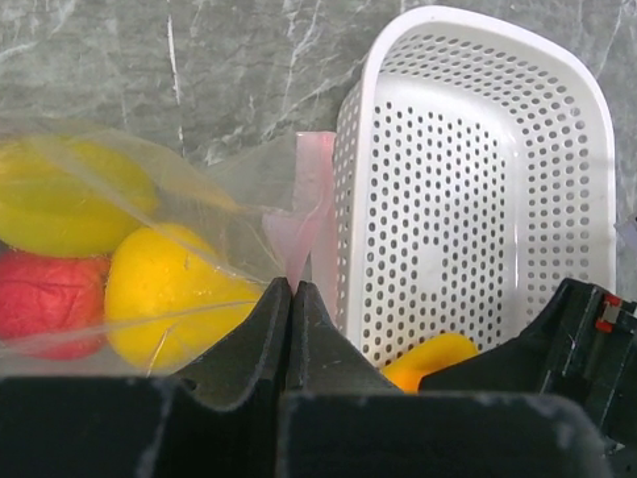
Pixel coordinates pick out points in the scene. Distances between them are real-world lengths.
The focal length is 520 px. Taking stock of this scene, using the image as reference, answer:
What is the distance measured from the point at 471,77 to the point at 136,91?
260 mm

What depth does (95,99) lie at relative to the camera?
0.329 metres

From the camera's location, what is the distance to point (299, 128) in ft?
1.281

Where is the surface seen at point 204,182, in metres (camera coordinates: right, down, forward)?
(-0.077, -0.038, 0.347)

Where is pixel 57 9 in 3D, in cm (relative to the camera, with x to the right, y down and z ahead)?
(-16.5, -14.5, 32.0)

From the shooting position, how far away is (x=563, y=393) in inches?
10.56

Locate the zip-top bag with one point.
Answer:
(95, 194)

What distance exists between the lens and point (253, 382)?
0.076 meters

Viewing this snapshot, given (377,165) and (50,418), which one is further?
(377,165)

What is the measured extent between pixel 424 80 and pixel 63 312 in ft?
1.055

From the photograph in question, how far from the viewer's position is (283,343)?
0.338 ft

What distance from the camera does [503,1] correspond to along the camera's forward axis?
0.490 meters

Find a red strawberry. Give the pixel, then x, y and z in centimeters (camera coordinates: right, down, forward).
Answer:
(37, 296), at (-13.5, 2.8, 24.5)

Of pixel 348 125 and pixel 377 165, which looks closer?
pixel 348 125

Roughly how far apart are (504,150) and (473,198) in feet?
0.203

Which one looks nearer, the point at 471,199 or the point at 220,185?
the point at 220,185

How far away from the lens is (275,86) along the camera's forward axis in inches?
15.11

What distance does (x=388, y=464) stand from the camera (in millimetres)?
31

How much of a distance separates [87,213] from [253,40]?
7.63 inches
